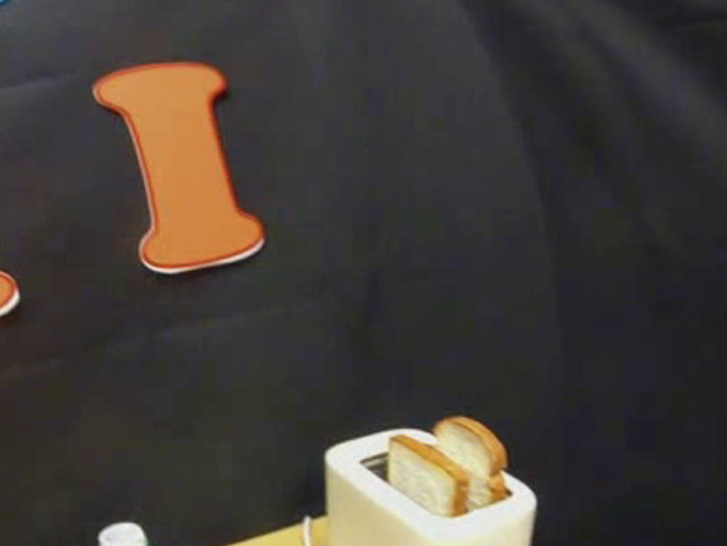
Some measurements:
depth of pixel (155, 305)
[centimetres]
approximately 72 centimetres
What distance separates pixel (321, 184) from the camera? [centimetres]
approximately 84 centimetres
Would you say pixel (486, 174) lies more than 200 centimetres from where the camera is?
no
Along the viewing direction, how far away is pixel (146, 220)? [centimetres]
approximately 72 centimetres
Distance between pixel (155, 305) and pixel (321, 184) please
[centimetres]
approximately 30 centimetres
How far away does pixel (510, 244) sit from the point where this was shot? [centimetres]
approximately 99 centimetres
